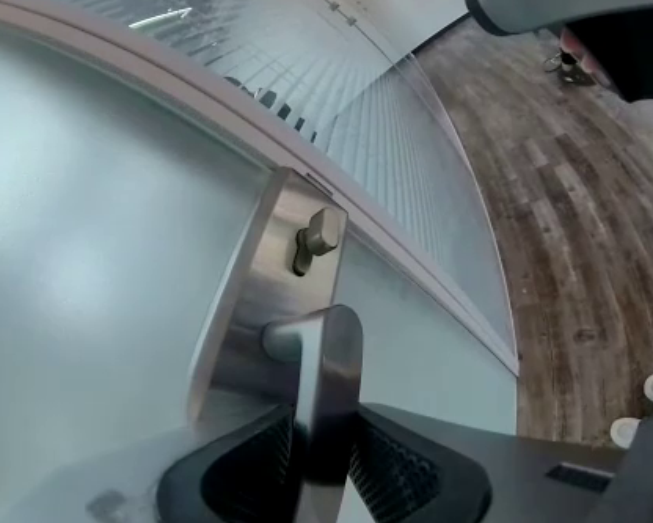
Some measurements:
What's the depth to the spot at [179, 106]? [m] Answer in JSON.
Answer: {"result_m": 0.157}
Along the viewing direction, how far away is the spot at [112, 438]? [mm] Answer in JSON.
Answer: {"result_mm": 76}
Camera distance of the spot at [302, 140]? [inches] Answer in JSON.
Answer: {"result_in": 9.1}
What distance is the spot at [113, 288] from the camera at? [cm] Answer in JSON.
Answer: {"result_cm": 10.6}
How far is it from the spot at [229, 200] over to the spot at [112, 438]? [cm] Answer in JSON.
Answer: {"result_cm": 17.7}
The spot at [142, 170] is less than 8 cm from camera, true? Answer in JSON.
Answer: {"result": false}
